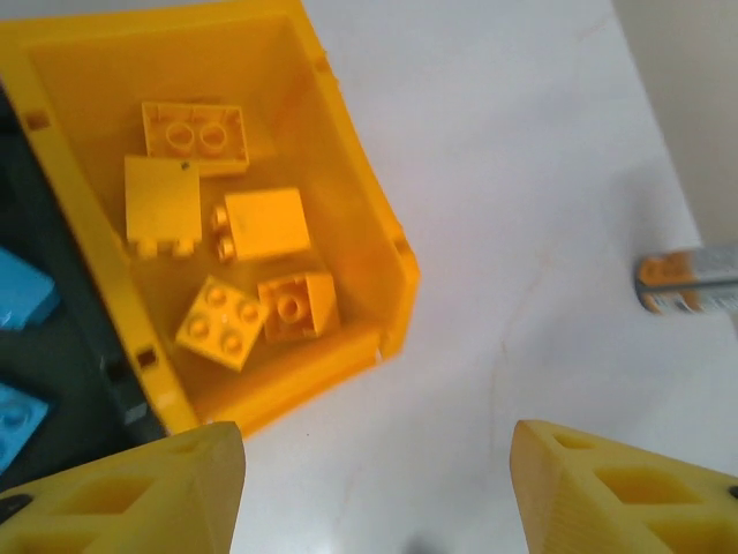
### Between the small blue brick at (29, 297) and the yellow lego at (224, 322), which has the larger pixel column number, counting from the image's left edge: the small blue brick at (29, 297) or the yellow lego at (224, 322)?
the yellow lego

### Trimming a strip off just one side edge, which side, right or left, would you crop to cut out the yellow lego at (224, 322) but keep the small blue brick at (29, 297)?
right

